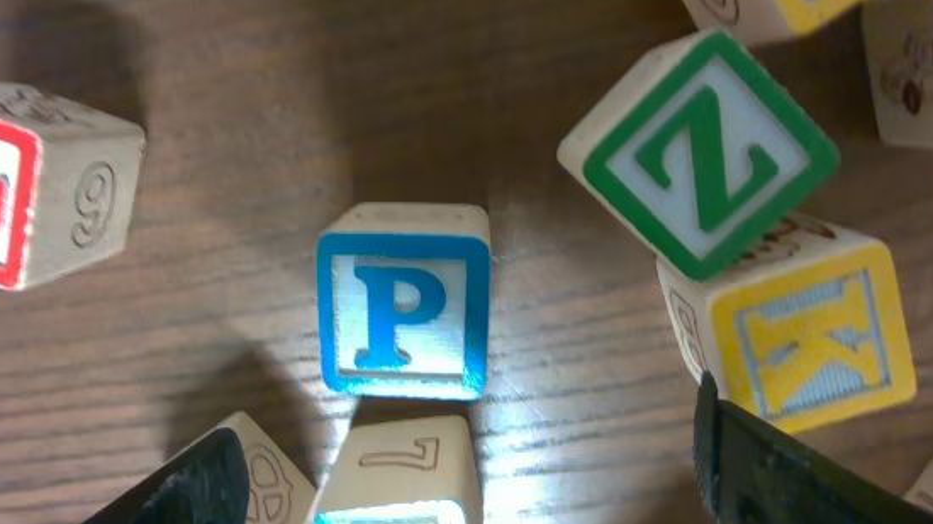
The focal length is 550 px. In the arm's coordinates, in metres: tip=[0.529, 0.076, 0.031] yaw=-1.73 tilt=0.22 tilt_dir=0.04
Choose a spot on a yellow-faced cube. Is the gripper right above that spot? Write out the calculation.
Yellow-faced cube: at (791, 328)
Where the gripper would land: (463, 376)
Offset right in the image ≈ 0.056 m
Offset up in the image ≈ 0.024 m
Image right, in the arm's axes = (cos(yaw), sin(yaw)) = (cos(-1.73), sin(-1.73)) = (-0.159, -0.987)
Image up, in the arm's axes = (-sin(yaw), cos(yaw)) = (0.987, -0.159)
Move = offset right × image right + offset up × image up = 0.056 × (-0.159, -0.987) + 0.024 × (0.987, -0.159) = (0.015, -0.059) m
Target = tip + move = (0.529, 0.076) + (0.015, -0.059) = (0.544, 0.017) m
Length of the move = √(0.015² + (-0.059)²) = 0.061 m
Lined up (within 0.02 m)? 0.061 ≥ 0.02, so no
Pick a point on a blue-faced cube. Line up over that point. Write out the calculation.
Blue-faced cube: at (399, 518)
Where the gripper would land: (463, 376)
Offset right in the image ≈ -0.010 m
Offset up in the image ≈ -0.017 m
Image right, in the arm's axes = (cos(yaw), sin(yaw)) = (cos(-1.73), sin(-1.73)) = (-0.159, -0.987)
Image up, in the arm's axes = (-sin(yaw), cos(yaw)) = (0.987, -0.159)
Move = offset right × image right + offset up × image up = -0.010 × (-0.159, -0.987) + (-0.017) × (0.987, -0.159) = (-0.015, 0.013) m
Target = tip + move = (0.529, 0.076) + (-0.015, 0.013) = (0.514, 0.089) m
Length of the move = √((-0.015)² + 0.013²) = 0.01985 m
Lined up already (within 0.02 m)? 0.01985 < 0.02, so yes
